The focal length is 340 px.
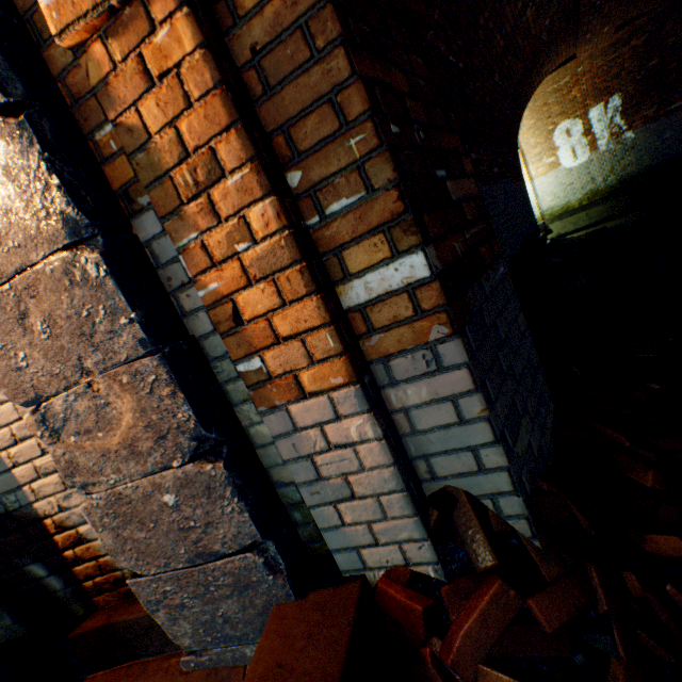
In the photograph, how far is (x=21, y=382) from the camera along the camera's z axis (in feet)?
3.88

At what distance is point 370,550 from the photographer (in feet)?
3.78

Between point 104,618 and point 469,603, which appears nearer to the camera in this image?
point 469,603

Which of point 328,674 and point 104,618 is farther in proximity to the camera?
point 104,618

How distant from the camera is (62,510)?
1.57 meters

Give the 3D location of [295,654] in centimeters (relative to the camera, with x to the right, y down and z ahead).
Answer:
(-14, 94, 102)

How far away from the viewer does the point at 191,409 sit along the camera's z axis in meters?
1.08

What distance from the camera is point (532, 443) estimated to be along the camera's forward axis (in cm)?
134

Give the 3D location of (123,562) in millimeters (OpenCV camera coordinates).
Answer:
(-848, 861, 1327)

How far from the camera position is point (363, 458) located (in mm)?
1054

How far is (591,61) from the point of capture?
10219 mm

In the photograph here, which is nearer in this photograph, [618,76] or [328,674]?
[328,674]

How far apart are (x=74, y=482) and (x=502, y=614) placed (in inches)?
60.6

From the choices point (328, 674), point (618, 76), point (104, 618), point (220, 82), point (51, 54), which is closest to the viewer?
point (220, 82)

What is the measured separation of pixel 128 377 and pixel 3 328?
0.47m

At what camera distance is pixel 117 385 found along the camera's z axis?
1107 mm

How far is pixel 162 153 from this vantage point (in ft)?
3.09

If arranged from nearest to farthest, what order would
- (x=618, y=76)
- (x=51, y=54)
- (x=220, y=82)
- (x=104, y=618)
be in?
(x=220, y=82) < (x=51, y=54) < (x=104, y=618) < (x=618, y=76)

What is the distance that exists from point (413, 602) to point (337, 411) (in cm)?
69

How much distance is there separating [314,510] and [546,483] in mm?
873

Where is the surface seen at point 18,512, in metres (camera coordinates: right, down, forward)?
(-1.50, 0.80, 1.59)

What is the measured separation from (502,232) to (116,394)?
5760 millimetres

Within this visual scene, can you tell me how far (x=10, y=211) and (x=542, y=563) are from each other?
1994mm
